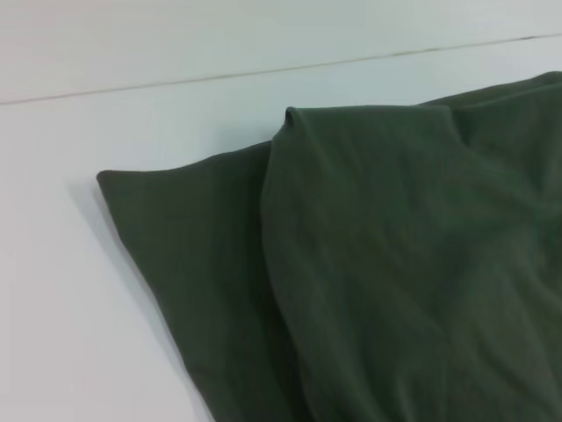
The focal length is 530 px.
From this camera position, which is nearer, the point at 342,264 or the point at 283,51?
the point at 342,264

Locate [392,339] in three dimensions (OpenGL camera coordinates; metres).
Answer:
(0.053, -0.057, -0.244)

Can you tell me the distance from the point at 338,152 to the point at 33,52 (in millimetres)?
193

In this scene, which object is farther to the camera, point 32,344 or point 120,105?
point 120,105

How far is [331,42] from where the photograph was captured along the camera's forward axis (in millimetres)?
398

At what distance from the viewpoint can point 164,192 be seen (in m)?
0.28

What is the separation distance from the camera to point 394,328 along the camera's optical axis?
24.7cm

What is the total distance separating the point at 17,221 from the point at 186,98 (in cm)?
12.5

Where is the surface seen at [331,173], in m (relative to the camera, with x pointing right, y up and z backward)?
(0.031, 0.023, -0.293)

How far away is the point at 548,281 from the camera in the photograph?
0.29 m

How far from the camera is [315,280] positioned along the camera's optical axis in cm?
25.6

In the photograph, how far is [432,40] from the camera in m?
0.43

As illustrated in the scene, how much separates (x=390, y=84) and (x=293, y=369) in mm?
229

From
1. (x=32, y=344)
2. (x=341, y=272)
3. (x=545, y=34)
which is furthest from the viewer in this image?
(x=545, y=34)

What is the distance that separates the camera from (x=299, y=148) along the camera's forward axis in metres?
0.30

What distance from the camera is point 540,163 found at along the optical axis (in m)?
0.35

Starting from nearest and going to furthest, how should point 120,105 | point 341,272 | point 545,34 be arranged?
point 341,272 → point 120,105 → point 545,34

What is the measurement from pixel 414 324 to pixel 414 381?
27 millimetres

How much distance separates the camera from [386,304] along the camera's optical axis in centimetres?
25.6

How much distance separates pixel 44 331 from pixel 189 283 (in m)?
0.06

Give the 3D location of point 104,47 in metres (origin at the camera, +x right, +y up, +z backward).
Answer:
(-0.108, 0.106, -0.341)

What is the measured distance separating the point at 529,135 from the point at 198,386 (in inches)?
10.85
